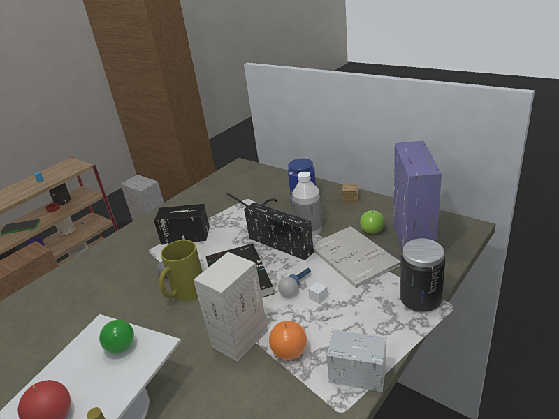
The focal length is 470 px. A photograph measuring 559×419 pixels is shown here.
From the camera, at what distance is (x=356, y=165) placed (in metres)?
1.495

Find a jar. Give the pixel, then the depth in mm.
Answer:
[422,274], 888 mm

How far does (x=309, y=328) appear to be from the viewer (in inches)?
37.07

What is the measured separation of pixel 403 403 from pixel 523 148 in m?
1.120

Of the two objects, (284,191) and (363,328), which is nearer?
(363,328)

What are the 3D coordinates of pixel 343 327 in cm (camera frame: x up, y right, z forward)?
(-23.5, 12.7, 93.3)

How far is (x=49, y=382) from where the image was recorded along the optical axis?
2.282ft

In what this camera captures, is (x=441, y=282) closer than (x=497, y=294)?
Yes

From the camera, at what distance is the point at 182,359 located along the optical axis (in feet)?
2.997

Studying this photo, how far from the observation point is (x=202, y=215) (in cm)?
122.7

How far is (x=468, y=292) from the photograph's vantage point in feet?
4.781

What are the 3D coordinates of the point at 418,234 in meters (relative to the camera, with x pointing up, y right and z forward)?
(-0.054, 0.306, 1.031)

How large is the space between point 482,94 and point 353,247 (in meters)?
0.487

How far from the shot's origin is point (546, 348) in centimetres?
195.1

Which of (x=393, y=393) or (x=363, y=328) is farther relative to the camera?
(x=393, y=393)

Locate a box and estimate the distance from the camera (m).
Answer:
(232, 305), 0.831 m

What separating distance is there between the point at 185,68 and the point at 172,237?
1354 millimetres

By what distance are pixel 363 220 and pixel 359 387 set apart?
46.1 centimetres

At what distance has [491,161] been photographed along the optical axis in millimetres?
1210
